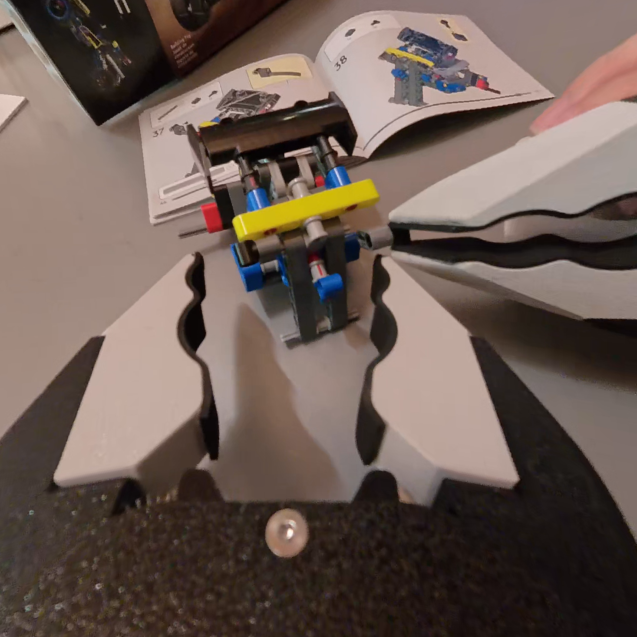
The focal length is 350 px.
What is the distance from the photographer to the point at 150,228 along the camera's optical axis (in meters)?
0.20

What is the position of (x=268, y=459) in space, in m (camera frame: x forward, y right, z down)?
(0.152, -0.022, 0.058)

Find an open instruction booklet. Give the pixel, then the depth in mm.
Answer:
(437, 78), 211 mm

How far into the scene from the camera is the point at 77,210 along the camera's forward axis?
8.03 inches

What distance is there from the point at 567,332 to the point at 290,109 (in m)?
0.16

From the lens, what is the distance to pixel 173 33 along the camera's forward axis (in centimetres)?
22.1

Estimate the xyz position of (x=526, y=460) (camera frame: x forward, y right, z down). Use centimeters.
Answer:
(6.9, 3.7, 2.5)

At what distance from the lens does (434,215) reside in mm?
111

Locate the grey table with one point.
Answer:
(54,236)

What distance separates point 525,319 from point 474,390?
0.11 meters

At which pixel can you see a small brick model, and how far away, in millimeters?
(297, 236), 128 millimeters

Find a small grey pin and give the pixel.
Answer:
[378, 237]

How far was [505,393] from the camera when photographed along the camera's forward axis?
82mm

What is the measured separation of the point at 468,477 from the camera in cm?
6.6

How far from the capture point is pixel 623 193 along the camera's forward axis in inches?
3.79

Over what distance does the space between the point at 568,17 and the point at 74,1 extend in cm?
33.2

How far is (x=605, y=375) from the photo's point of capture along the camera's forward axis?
0.531 feet

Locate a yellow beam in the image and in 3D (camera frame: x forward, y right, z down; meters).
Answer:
[306,209], at (0.122, -0.005, -0.040)
